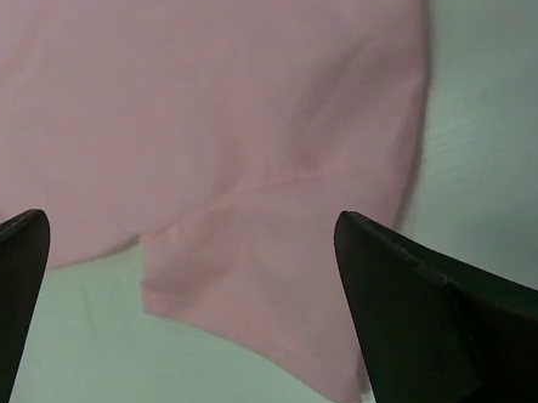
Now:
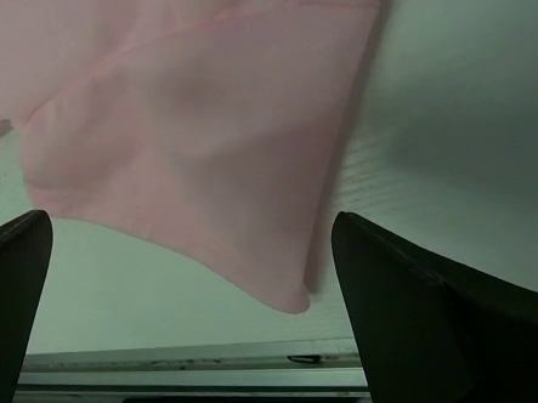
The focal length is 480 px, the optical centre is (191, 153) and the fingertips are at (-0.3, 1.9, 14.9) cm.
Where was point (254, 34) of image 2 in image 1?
[325, 189]
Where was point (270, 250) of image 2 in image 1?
[330, 349]
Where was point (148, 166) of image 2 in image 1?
[241, 279]
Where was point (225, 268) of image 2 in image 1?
[293, 365]
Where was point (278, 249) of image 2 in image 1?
[337, 348]
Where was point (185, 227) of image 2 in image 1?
[264, 330]
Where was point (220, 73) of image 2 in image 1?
[300, 214]
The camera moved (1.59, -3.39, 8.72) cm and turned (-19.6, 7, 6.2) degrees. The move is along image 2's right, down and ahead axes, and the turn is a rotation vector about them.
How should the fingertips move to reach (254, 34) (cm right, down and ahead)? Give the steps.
Match in image 1: (325, 189)
Lens distortion: small
With the camera's turn undone = (325, 189) rotated by (19.6, -7, -6.2) degrees = (261, 11)
Parallax in y = 11 - 34 = -23 px
Pixels from centre = 11 - 153 = -142 px
Depth = (focal length × move down - pixels from centre × move ahead) / parallax = (480 × (-3.39) - (-142) × 8.72) / (-23) = (-1627.2 - (-1238.24)) / (-23) = -388.96 / (-23) = 16.9 cm
Right of the camera = (x - centre x) × depth / focal length = (254 - 191) × 16.9 / 480 = 2.2 cm
Down from the camera = (y - centre y) × depth / focal length = (34 - 153) × 16.9 / 480 = -4.2 cm
From the fingertips = (right, down, depth) - fingertips = (2.2, -4.2, 16.9) - (-0.3, 1.9, 14.9) = (2.5, -6.1, 2.0) cm
Between the fingers? no
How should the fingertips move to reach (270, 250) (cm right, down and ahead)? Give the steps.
Match in image 1: (330, 349)
Lens distortion: small
With the camera's turn undone = (330, 349) rotated by (19.6, -7, -6.2) degrees = (271, 161)
Parallax in y = 161 - 250 = -89 px
Pixels from centre = 161 - 153 = 8 px
Depth = (focal length × move down - pixels from centre × move ahead) / parallax = (480 × (-3.39) - 8 × 8.72) / (-89) = (-1627.2 - 69.76) / (-89) = -1696.96 / (-89) = 19.1 cm
Right of the camera = (x - centre x) × depth / focal length = (270 - 191) × 19.1 / 480 = 3.1 cm
Down from the camera = (y - centre y) × depth / focal length = (250 - 153) × 19.1 / 480 = 3.9 cm
From the fingertips = (right, down, depth) - fingertips = (3.1, 3.9, 19.1) - (-0.3, 1.9, 14.9) = (3.4, 2.0, 4.2) cm
Between the fingers? no
